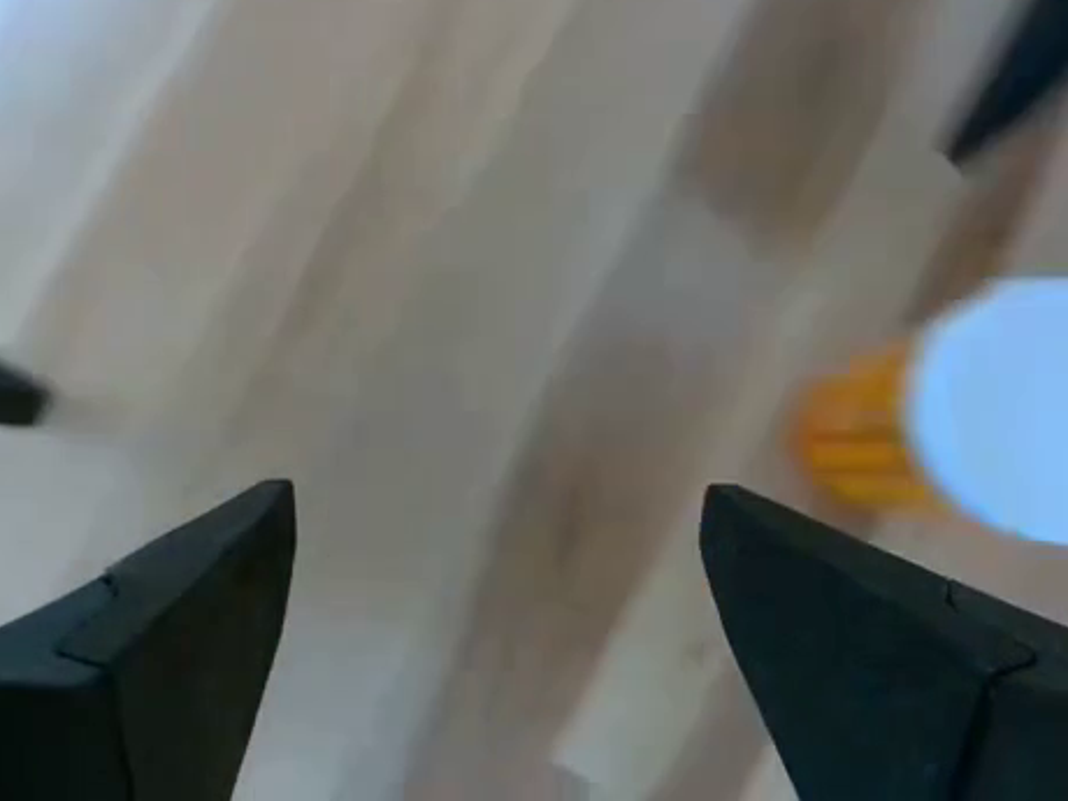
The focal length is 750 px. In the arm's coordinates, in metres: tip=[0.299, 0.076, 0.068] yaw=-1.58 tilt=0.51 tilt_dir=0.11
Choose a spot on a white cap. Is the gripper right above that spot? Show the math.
White cap: pixel (1048, 367)
Spot straight below the gripper: (510, 517)
Error right in the image ~ 0.086 m
Error up in the image ~ 0.024 m
Image right, in the arm's axes = (cos(yaw), sin(yaw)) = (cos(-1.58), sin(-1.58)) = (-0.009, -1.000)
Image up, in the arm's axes = (-sin(yaw), cos(yaw)) = (1.000, -0.009)
Move = error right * image right + error up * image up = 0.086 * (-0.009, -1.000) + 0.024 * (1.000, -0.009) = (0.023, -0.086) m
Goal = tip + move = (0.299, 0.076) + (0.023, -0.086) = (0.322, -0.010) m
Length of the move = sqrt(0.023**2 + (-0.086)**2) = 0.089 m
Lined up (within 0.02 m)? 0.089 >= 0.02, so no
